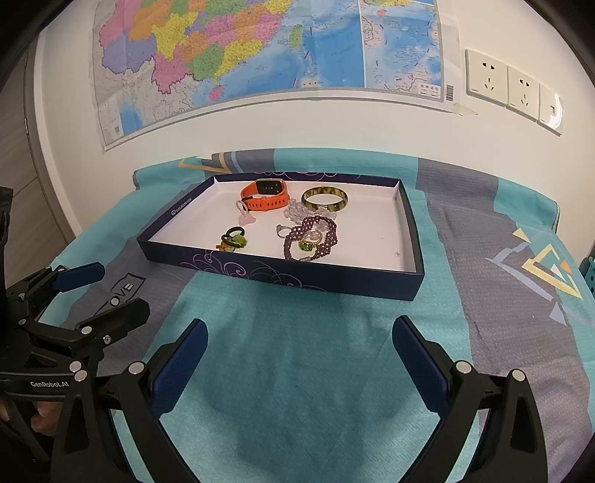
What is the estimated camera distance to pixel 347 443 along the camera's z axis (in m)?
0.096

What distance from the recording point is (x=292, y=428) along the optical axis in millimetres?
107

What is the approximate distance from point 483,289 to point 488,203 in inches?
10.16

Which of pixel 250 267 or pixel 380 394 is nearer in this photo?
pixel 380 394

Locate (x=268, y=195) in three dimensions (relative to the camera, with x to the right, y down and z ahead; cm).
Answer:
(-4.5, -9.1, 33.0)

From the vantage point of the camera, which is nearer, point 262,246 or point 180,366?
point 180,366

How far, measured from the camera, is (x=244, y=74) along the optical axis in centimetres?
30.6

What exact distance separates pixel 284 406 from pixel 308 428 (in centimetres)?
2.1

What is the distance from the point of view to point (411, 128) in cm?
30.2

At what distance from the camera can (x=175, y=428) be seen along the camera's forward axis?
102mm

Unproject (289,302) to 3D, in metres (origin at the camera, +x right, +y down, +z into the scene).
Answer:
(-0.007, 0.036, 0.181)

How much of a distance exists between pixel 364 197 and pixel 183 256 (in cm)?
24.2

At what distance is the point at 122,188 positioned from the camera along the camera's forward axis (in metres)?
0.577

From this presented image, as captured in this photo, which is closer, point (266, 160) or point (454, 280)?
point (454, 280)

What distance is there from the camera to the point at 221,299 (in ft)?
0.618

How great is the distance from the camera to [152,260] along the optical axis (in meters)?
0.237

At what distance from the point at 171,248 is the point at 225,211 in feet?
0.368

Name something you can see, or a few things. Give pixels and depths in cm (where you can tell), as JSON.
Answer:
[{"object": "orange watch", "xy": [266, 195]}, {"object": "shallow dark-blue box lid", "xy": [290, 277], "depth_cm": 18.4}, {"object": "purple beaded bracelet", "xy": [312, 238]}, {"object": "pink charm", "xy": [247, 219], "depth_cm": 27.1}, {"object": "green-brown bangle", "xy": [325, 198]}]
